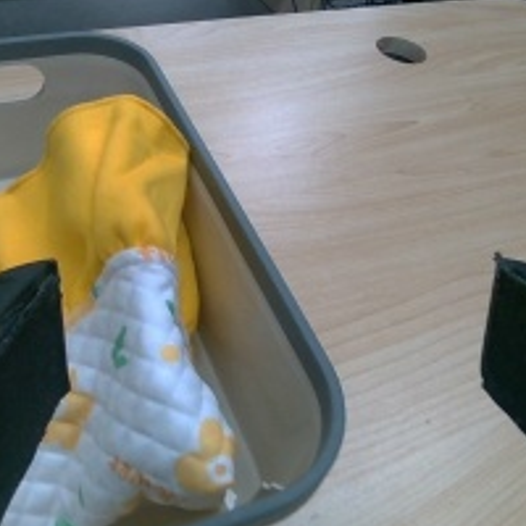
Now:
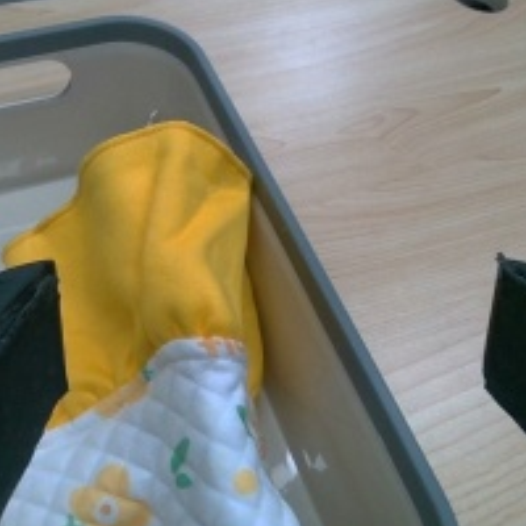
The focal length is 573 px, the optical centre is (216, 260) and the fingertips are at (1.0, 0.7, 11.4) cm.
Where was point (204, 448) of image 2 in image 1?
[137, 329]
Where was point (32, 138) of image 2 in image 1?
[8, 135]
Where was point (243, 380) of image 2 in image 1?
[173, 287]
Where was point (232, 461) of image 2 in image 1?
[160, 338]
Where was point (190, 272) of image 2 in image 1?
[133, 198]
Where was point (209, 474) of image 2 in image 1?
[141, 349]
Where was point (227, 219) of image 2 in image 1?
[166, 172]
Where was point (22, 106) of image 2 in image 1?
[1, 104]
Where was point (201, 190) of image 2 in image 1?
[145, 148]
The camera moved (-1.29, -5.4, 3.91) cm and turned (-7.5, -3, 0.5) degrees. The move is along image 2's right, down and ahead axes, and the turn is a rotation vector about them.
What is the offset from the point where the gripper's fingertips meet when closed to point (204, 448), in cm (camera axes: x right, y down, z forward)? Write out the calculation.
Match in image 1: (137, 329)
Lens distortion: small
Corrected for the turn = (137, 329) rotated by (7.5, 3, -0.5) degrees = (168, 254)
Shift in y = 254 - 448 = -194 px
Pixels from centre = 254 - 260 = -6 px
Depth = (focal length * move down - pixels from centre * move ahead) / shift = (573 * (-5.4) - (-6) * 3.91) / (-194) = (-3094.2 - (-23.46)) / (-194) = -3070.74 / (-194) = 15.8 cm
Right of the camera = (x - centre x) * depth / focal length = (204 - 216) * 15.8 / 573 = -0.3 cm
Down from the camera = (y - centre y) * depth / focal length = (448 - 260) * 15.8 / 573 = 5.2 cm
From the fingertips = (right, down, depth) - fingertips = (-0.3, 5.2, 15.8) - (1.0, 0.7, 11.4) = (-1.3, 4.5, 4.4) cm
Between the fingers? no
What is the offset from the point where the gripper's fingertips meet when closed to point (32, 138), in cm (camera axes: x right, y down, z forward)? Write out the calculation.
Match in image 1: (8, 135)
Lens distortion: small
Corrected for the turn = (8, 135) rotated by (7.5, 3, -0.5) degrees = (33, 58)
Shift in y = 58 - 138 = -80 px
Pixels from centre = 58 - 260 = -202 px
Depth = (focal length * move down - pixels from centre * move ahead) / shift = (573 * (-5.4) - (-202) * 3.91) / (-80) = (-3094.2 - (-789.82)) / (-80) = -2304.38 / (-80) = 28.8 cm
Right of the camera = (x - centre x) * depth / focal length = (32 - 216) * 28.8 / 573 = -9.2 cm
Down from the camera = (y - centre y) * depth / focal length = (138 - 260) * 28.8 / 573 = -6.1 cm
From the fingertips = (right, down, depth) - fingertips = (-9.2, -6.1, 28.8) - (1.0, 0.7, 11.4) = (-10.2, -6.8, 17.4) cm
Between the fingers? no
